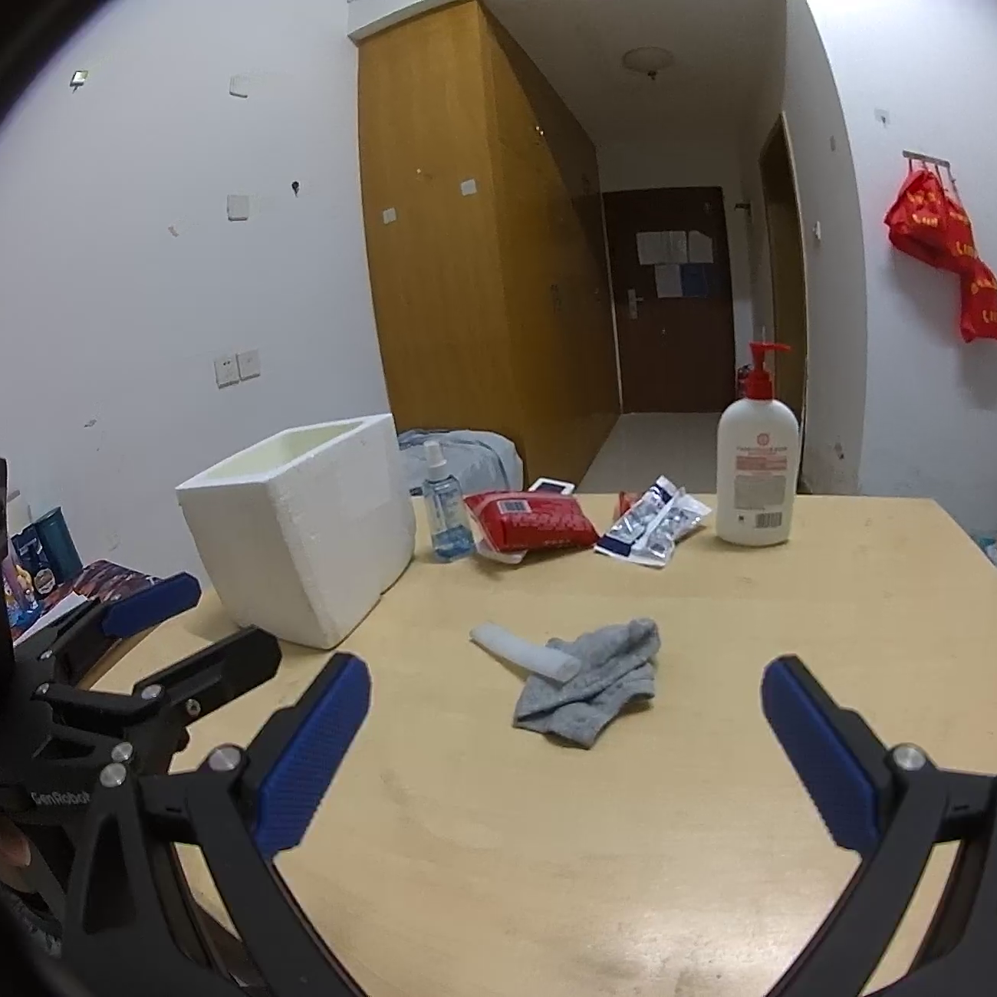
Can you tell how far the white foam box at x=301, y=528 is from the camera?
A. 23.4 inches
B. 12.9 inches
B
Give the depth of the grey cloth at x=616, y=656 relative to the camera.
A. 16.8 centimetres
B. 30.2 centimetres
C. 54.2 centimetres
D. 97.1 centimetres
B
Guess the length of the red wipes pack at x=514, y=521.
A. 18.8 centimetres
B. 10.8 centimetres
B
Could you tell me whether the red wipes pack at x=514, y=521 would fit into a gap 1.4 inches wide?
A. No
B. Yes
A
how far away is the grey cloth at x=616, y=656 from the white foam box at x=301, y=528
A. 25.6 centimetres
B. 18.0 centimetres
A
